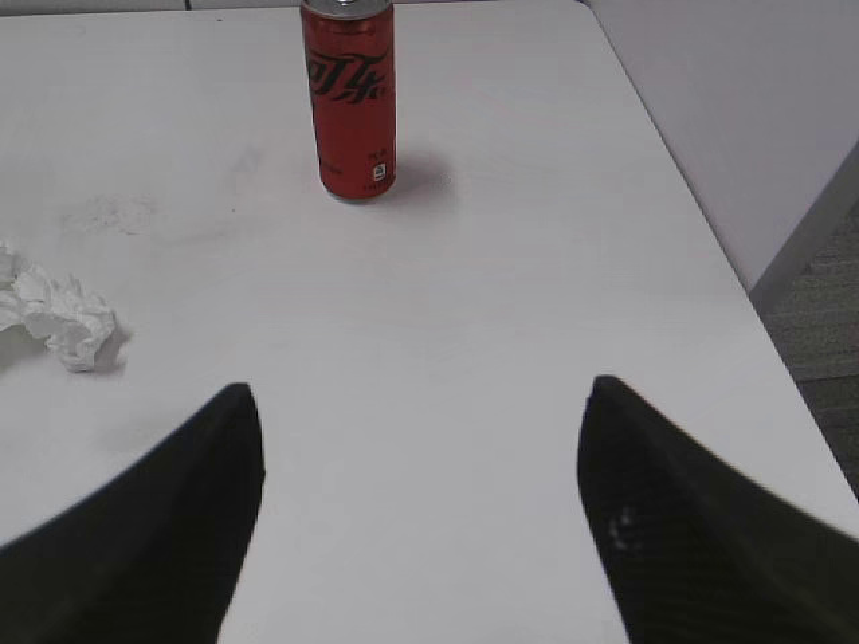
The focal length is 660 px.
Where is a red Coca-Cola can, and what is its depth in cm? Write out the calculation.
Pixel: (348, 97)
Edges: (310, 101), (394, 99)
Size in the image = sqrt((394 - 310)^2 + (101 - 99)^2) = 84 px
Physical size: about 5.4 cm
Distance from the camera = focal length * physical size / size in the image = 660 * 5.4 / 84 = 42.4 cm
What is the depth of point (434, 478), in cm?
34.6
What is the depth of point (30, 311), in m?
0.361
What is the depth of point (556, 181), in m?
0.496
